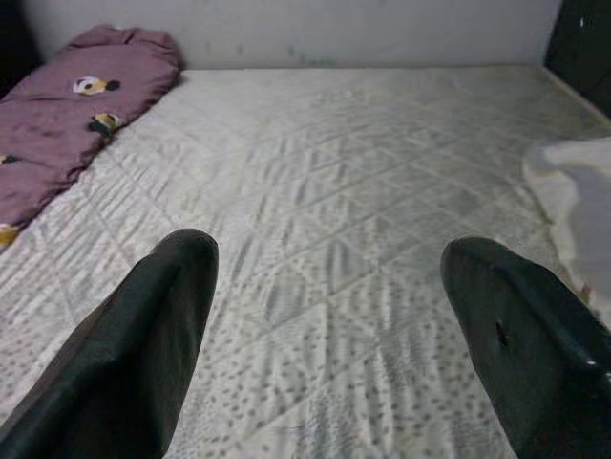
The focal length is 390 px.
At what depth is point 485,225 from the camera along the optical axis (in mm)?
656

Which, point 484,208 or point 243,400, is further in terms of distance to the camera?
point 484,208

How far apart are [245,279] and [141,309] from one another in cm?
52.0

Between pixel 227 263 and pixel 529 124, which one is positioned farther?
pixel 529 124

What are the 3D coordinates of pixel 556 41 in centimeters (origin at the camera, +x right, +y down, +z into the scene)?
(76.1, -58.0, 117.1)

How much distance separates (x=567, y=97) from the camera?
1059 mm

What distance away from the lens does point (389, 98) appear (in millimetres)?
1123

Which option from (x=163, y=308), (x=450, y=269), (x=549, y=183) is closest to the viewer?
(x=163, y=308)

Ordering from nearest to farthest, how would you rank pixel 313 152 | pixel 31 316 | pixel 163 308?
pixel 163 308 → pixel 31 316 → pixel 313 152

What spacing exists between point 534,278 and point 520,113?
1.106 m

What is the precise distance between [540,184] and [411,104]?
0.527m

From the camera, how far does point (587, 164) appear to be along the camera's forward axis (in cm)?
56.9

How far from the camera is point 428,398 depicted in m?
0.423

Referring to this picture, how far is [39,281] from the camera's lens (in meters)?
0.600

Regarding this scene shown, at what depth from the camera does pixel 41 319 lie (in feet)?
1.770

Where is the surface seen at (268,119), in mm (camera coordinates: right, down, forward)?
(-104, -300, 1036)

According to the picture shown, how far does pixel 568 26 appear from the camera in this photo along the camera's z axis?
1.111 metres

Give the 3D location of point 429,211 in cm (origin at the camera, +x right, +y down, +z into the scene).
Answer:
(21.7, -3.5, 69.0)

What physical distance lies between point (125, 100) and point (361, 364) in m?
1.050

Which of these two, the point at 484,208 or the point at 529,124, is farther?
the point at 529,124

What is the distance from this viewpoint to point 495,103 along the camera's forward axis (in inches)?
41.39

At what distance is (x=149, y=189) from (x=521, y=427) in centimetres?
81.3

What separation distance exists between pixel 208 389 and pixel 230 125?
737 mm
